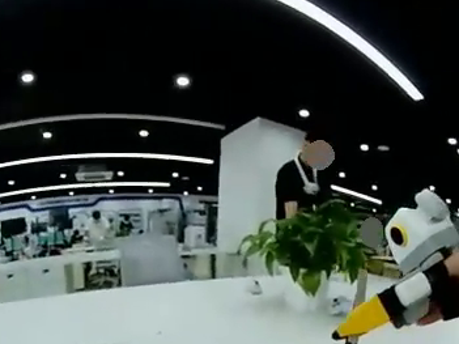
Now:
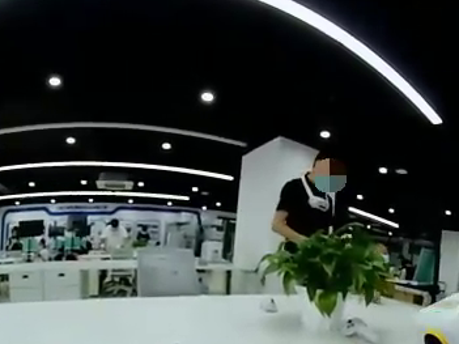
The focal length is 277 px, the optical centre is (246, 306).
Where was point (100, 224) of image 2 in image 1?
[81, 216]
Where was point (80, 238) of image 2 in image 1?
[63, 233]
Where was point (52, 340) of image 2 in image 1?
[38, 339]
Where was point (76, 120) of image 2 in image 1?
[52, 115]
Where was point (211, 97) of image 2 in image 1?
[186, 81]
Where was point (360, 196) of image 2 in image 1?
[342, 174]
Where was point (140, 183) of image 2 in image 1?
[120, 173]
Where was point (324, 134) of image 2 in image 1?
[304, 113]
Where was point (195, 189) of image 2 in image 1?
[175, 174]
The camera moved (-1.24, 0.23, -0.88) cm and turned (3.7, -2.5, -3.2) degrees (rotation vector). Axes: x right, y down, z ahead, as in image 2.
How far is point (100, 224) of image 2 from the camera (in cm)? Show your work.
In image 1: (81, 216)
Lens distortion: too large to triangulate
Depth ~ 450.2 cm
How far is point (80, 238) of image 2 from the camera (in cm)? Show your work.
In image 1: (63, 233)
Lens distortion: too large to triangulate
Depth ~ 438.5 cm
